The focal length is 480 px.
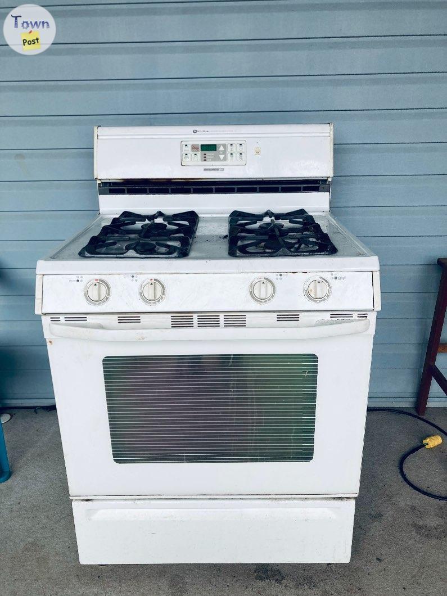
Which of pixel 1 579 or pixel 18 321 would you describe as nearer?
pixel 1 579

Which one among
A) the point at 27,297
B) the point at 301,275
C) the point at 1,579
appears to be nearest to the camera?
the point at 301,275

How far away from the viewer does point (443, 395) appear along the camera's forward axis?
8.46ft

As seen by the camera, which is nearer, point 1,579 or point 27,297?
point 1,579

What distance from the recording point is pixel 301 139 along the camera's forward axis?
193cm

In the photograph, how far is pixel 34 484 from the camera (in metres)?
2.08

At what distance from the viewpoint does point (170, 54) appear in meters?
2.09

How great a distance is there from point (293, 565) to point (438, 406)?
4.35 feet

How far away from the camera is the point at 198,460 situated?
1.45 metres

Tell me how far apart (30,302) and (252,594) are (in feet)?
5.54

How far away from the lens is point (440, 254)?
2.35 m

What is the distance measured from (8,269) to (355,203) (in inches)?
68.8

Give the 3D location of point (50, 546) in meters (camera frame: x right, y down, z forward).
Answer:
(-0.64, 0.92, 1.77)

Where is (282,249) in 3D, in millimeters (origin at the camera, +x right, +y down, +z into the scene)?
(171, -141, 1380)

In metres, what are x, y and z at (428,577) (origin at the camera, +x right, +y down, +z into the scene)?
(0.70, 0.95, 1.62)

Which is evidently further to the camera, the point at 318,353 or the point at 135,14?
the point at 135,14

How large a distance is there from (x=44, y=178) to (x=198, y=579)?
183 centimetres

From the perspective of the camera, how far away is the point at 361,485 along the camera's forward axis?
6.71 feet

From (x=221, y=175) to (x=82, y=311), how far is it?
90 centimetres

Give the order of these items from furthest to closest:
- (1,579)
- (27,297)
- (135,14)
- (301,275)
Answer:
(27,297)
(135,14)
(1,579)
(301,275)

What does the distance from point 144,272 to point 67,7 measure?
147 cm

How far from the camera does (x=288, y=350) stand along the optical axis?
134 centimetres

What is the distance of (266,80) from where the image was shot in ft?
6.94
